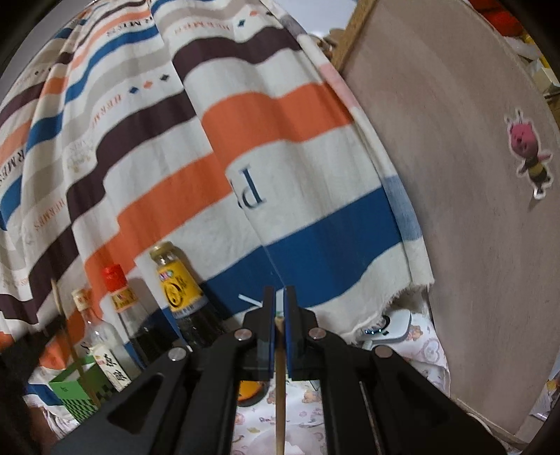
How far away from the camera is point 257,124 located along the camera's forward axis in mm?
170

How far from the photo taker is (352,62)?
15.2 cm

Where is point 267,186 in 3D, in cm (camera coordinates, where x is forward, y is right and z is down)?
(16.8, -0.9, -4.0)

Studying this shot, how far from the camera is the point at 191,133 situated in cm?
25.1

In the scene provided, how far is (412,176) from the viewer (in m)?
0.17

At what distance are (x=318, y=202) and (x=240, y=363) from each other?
143 mm

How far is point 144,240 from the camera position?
239 millimetres

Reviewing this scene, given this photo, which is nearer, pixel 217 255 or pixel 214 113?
pixel 214 113

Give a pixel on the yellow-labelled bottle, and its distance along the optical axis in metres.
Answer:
(178,283), 0.223 metres

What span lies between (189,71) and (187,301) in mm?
262

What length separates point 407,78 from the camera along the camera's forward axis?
11.2 centimetres

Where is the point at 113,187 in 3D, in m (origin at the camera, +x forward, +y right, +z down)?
(0.224, -0.227, -0.067)

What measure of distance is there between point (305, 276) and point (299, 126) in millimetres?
148

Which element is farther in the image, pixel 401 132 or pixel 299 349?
pixel 401 132

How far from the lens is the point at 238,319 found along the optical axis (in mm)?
280

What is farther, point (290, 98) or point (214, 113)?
point (290, 98)

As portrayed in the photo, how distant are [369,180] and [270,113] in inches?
4.77

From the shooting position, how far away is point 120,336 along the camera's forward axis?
24.9 centimetres
